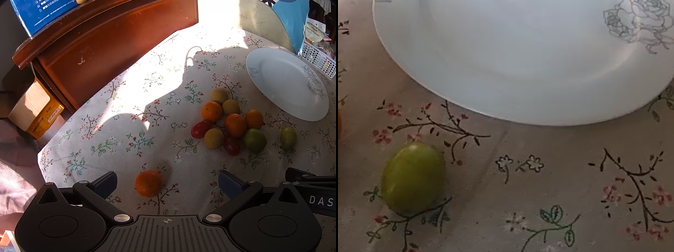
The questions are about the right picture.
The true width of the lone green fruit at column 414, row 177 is 3 centimetres.
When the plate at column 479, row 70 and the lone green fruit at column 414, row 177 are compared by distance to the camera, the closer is the lone green fruit.
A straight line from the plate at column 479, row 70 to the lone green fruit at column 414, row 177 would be 8 centimetres long.
